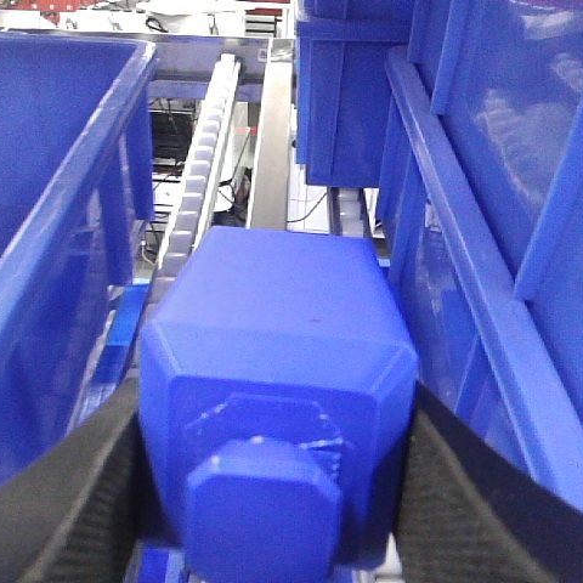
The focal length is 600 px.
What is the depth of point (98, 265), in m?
0.44
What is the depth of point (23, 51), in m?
0.52
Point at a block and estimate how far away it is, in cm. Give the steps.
Position in the image: (275, 329)
Edges: (139, 402), (413, 410)
Span in the image = √((413 − 139)² + (410 − 402)²) = 274 px
Physical span ≈ 4.5 cm
Distance = focal length × physical span ÷ span in the image = 600 × 4.5 ÷ 274 = 9.9 cm
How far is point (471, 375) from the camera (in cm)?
30.5
